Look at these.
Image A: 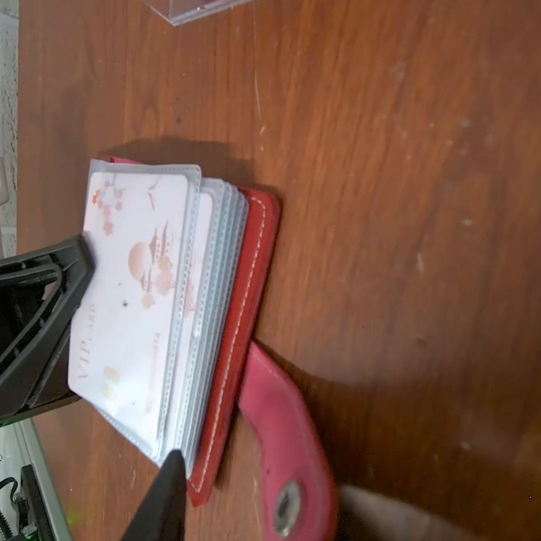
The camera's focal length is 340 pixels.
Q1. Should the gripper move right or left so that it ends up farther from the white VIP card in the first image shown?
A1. right

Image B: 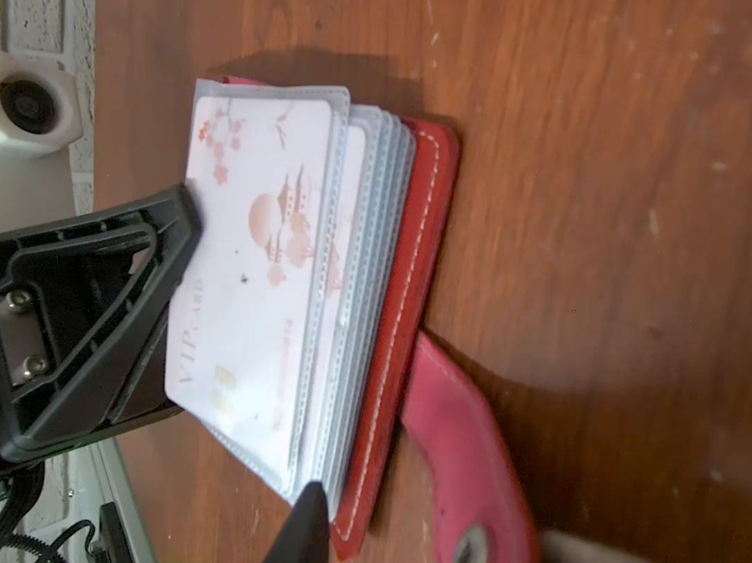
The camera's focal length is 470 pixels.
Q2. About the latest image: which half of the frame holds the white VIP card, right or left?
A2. left

